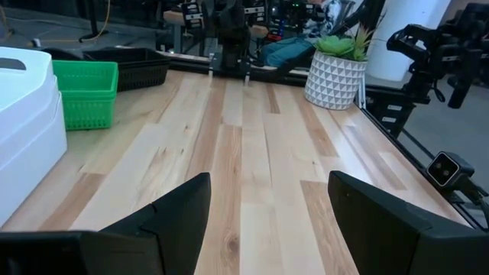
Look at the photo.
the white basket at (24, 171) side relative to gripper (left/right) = left
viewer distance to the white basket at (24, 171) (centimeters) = 26.8
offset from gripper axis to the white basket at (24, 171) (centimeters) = left by 25.4, down by 6.8
